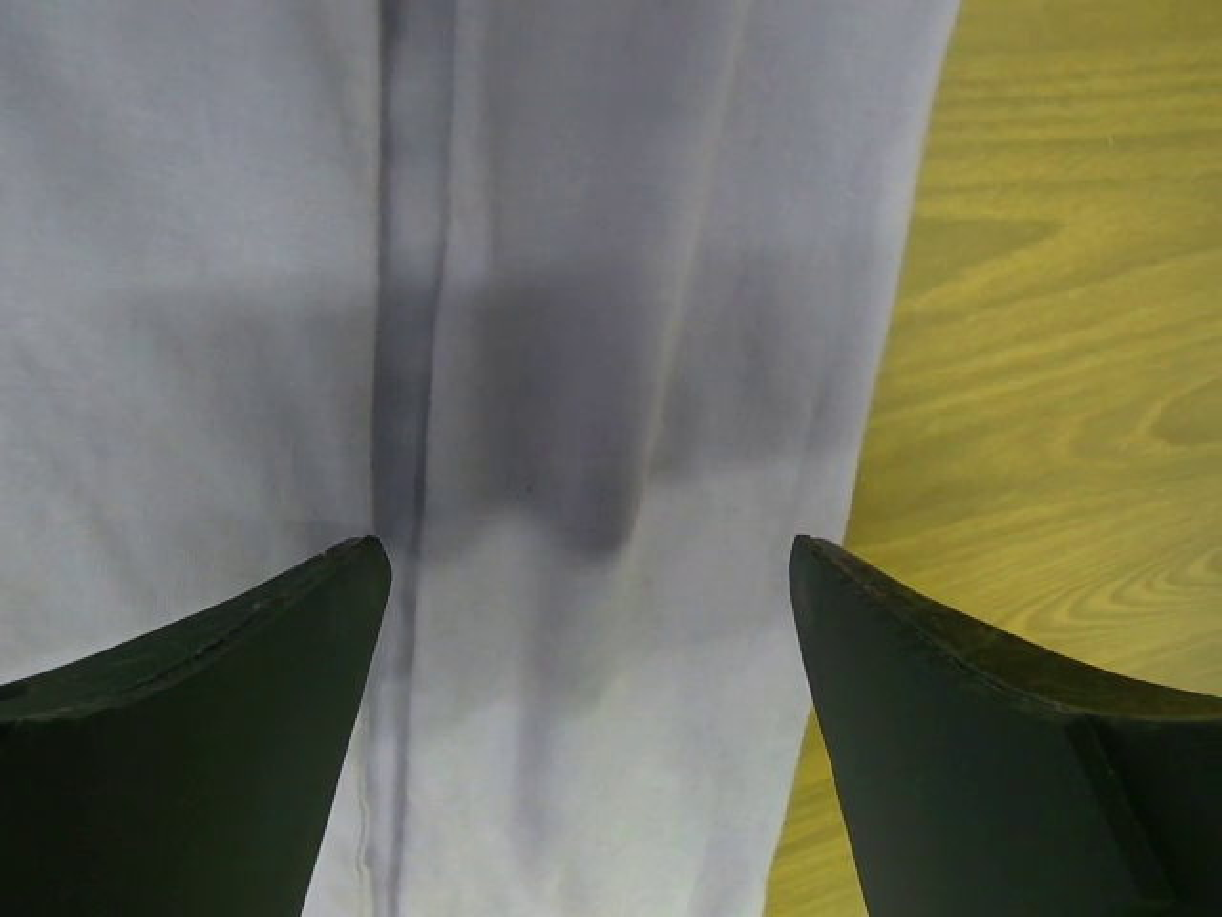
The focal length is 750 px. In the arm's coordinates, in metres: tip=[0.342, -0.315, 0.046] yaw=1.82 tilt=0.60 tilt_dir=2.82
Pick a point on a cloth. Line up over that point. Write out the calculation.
Cloth: at (516, 287)
Where the gripper would land: (563, 516)
Gap right in the image: about -0.007 m
Gap up in the image: about 0.049 m
Image right, in the arm's axes = (cos(yaw), sin(yaw)) = (cos(1.82), sin(1.82)) = (-0.247, 0.969)
Image up, in the arm's axes = (-sin(yaw), cos(yaw)) = (-0.969, -0.247)
Move = gap right * image right + gap up * image up = -0.007 * (-0.247, 0.969) + 0.049 * (-0.969, -0.247) = (-0.046, -0.019) m
New position = tip + move = (0.342, -0.315) + (-0.046, -0.019) = (0.296, -0.334) m
Length of the move = sqrt((-0.046)^2 + (-0.019)^2) = 0.050 m
Lined up before the move (within 0.02 m)? 0.050 >= 0.02, so no
